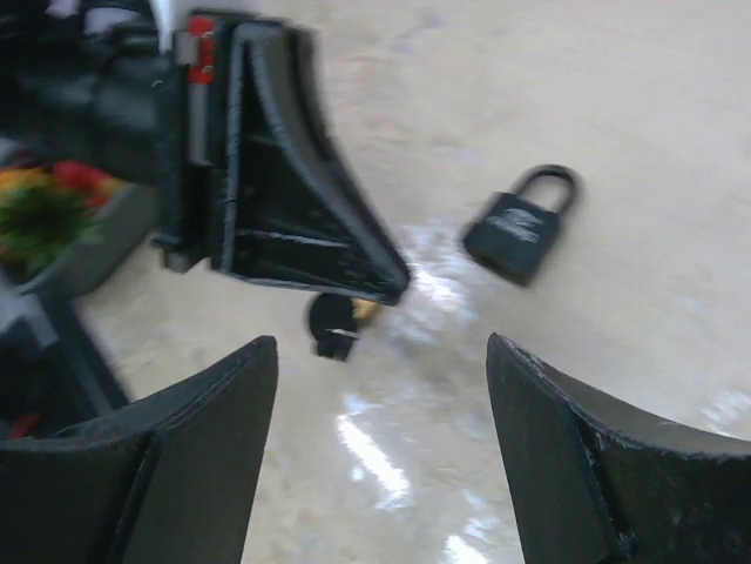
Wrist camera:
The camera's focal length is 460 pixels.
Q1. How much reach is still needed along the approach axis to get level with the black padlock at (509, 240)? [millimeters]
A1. 136 mm

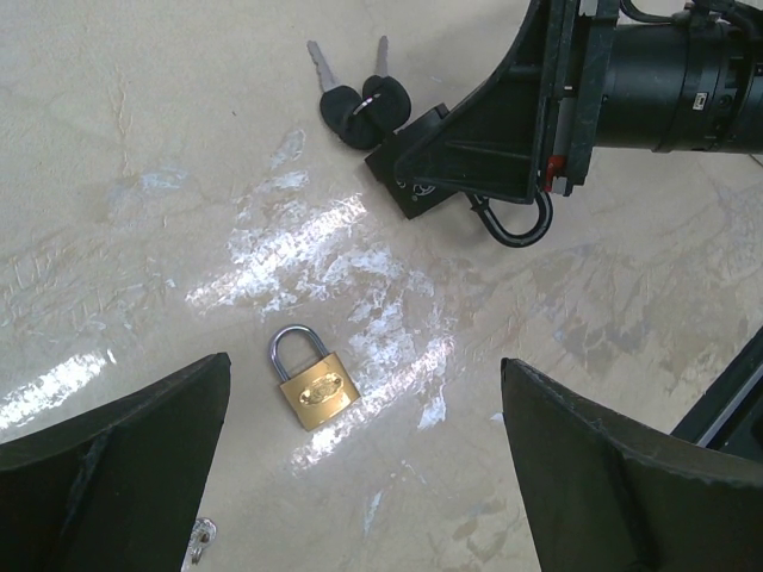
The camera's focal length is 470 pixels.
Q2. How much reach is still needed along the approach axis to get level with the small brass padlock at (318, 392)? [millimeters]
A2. 51 mm

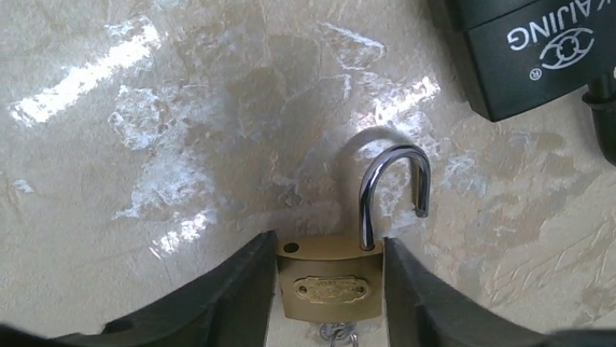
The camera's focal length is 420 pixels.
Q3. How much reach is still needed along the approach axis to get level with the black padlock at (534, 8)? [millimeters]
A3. 27 mm

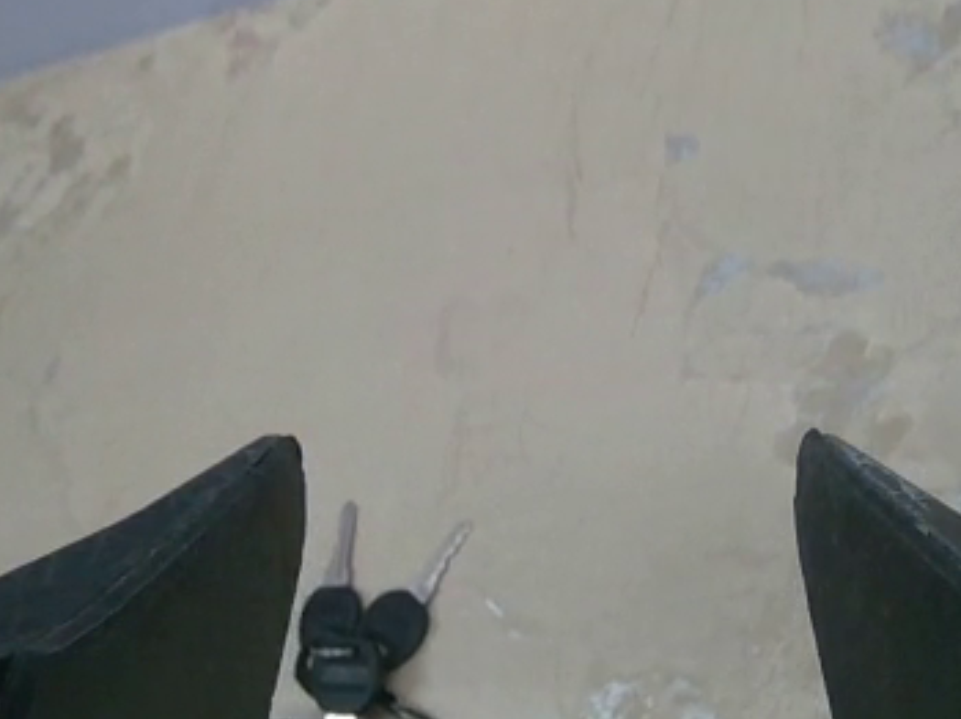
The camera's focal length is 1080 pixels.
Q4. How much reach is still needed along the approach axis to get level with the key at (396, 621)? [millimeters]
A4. 95 mm

